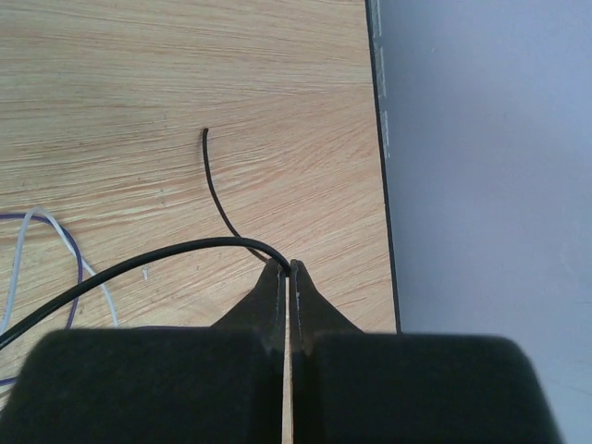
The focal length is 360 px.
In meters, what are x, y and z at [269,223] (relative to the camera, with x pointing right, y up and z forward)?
(-0.020, 0.001, 0.262)

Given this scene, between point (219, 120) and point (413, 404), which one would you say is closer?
point (413, 404)

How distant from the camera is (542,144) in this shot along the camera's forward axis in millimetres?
315

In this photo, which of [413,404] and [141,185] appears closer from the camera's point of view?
[413,404]

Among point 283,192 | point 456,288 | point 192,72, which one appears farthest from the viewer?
point 456,288

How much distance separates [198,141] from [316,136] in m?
0.102

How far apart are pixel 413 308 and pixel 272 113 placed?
335mm

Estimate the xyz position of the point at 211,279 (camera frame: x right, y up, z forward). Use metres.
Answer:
(-0.056, -0.036, 0.234)

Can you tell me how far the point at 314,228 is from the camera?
29.3cm

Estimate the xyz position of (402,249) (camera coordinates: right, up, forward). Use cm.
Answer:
(13.2, -3.1, 45.6)

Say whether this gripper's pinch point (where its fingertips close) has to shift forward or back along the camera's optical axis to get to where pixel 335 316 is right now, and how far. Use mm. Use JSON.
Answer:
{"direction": "back", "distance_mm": 62}

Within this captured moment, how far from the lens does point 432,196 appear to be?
0.406 meters

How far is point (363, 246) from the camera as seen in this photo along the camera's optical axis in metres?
0.338

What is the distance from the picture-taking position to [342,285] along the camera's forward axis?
323 millimetres

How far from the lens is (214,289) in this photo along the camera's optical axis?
0.776ft

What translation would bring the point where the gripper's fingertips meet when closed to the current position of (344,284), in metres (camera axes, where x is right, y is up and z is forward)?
(0.047, -0.036, 0.176)

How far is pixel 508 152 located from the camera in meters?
0.337

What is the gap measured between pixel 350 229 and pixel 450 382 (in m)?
0.296

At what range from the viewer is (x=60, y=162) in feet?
0.567

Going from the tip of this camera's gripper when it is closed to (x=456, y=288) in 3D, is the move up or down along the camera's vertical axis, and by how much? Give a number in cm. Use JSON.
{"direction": "down", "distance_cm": 5.6}

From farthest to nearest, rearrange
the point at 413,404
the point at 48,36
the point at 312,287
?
the point at 48,36, the point at 312,287, the point at 413,404

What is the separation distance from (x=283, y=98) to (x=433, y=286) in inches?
11.92

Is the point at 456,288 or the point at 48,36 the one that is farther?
the point at 456,288

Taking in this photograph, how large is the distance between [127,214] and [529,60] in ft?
1.098

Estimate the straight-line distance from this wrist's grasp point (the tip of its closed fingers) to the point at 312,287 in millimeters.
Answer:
40

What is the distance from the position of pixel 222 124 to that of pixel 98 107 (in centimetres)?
7.1

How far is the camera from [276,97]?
0.840ft
